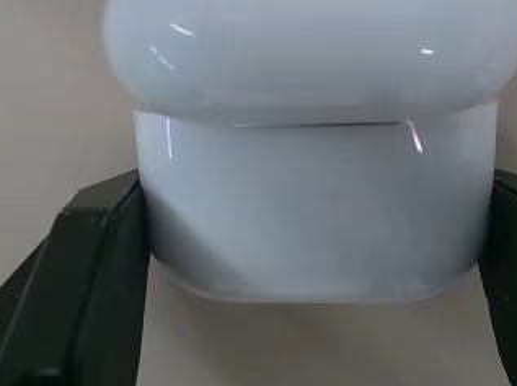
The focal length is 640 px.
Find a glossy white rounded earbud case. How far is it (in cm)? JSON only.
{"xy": [315, 85], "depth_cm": 7.2}
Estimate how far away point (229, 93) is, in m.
0.073
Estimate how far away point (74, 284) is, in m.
0.067
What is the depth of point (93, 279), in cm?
6.8
